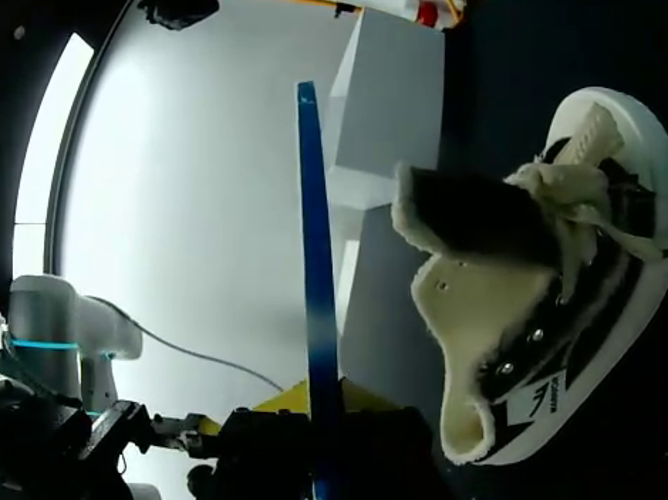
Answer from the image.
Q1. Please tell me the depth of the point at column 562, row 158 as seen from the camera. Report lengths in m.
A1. 0.096 metres

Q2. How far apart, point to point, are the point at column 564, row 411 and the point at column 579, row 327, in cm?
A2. 6.1 centimetres

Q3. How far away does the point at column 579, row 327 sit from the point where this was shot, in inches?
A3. 3.8 inches

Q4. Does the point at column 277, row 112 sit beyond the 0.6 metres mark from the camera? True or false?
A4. True

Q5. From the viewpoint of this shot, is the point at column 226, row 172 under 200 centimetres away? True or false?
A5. True

